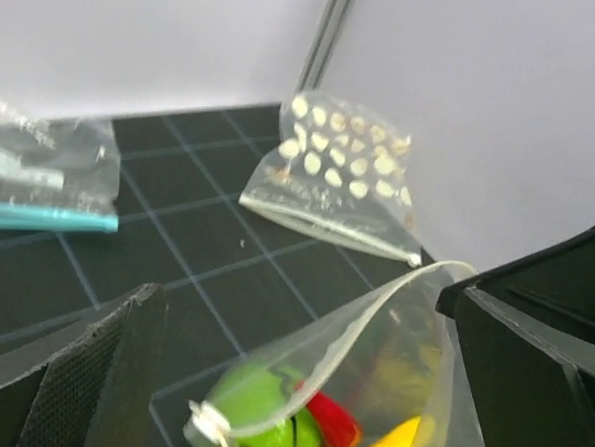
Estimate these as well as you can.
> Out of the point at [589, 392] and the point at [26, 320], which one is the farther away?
The point at [26, 320].
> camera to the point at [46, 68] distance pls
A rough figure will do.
64 centimeters.
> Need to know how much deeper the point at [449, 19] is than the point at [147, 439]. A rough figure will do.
28 centimeters.
